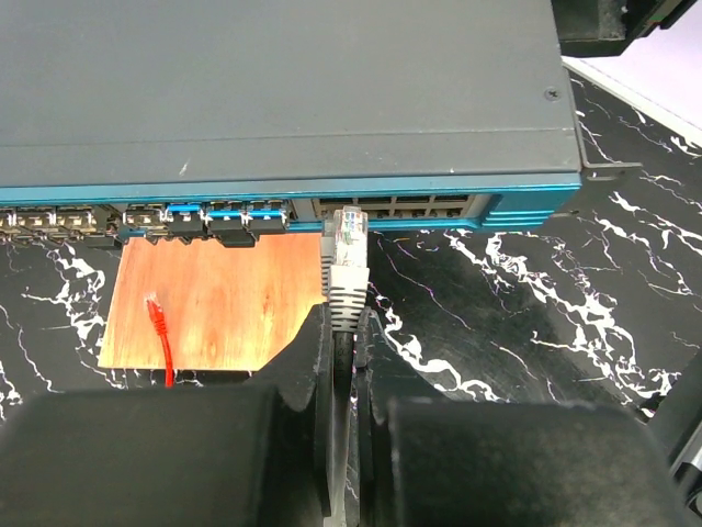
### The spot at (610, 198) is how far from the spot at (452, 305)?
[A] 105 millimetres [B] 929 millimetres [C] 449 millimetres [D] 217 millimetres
D

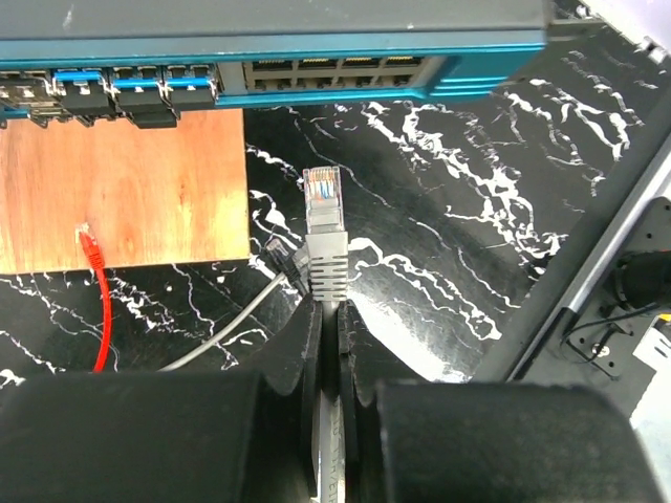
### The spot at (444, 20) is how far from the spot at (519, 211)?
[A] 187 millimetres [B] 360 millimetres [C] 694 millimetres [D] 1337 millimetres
B

